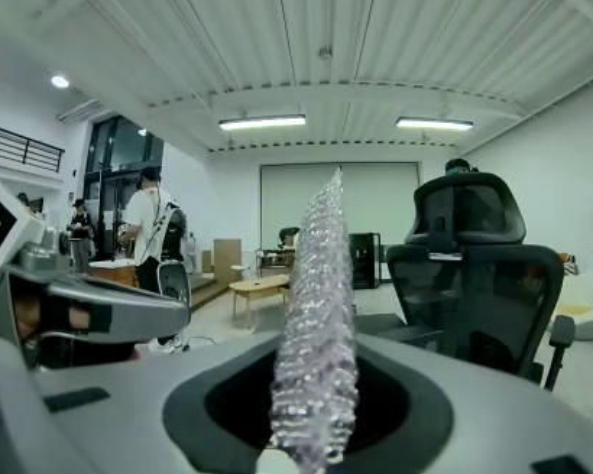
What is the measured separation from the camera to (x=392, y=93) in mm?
2227

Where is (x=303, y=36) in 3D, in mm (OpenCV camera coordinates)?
(21, -1875, 1592)

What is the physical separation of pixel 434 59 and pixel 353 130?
77.62 inches

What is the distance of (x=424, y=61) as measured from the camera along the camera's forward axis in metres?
1.713

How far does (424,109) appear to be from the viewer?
2638 millimetres

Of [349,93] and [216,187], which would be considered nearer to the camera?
[349,93]

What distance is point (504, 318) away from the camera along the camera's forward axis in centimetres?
39.3

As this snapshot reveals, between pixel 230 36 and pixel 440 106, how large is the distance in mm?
2666

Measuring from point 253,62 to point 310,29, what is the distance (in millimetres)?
724

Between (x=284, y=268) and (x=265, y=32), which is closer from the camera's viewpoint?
(x=265, y=32)

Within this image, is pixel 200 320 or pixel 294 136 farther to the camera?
pixel 294 136

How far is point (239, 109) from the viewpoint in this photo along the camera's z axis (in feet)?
8.721

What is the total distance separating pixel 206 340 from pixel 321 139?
12.422 ft

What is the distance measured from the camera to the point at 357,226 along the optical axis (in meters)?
4.271

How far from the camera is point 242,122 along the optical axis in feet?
8.561

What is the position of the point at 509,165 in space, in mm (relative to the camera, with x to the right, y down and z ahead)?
(3472, -1144, 2506)

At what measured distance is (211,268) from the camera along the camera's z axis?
4.463 metres

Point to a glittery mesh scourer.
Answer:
[317, 308]
